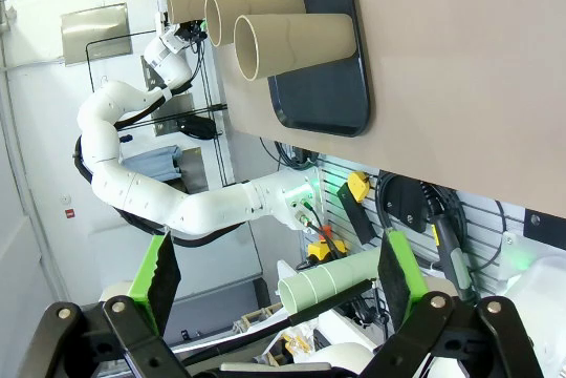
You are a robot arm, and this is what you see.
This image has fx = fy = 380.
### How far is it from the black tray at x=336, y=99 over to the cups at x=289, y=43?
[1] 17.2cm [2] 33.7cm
[1] 17.2cm

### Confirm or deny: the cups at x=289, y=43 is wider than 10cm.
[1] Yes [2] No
[2] No

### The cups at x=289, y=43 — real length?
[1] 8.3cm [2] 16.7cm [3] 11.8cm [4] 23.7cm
[2] 16.7cm

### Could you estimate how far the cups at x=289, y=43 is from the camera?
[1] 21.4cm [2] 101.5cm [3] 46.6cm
[3] 46.6cm

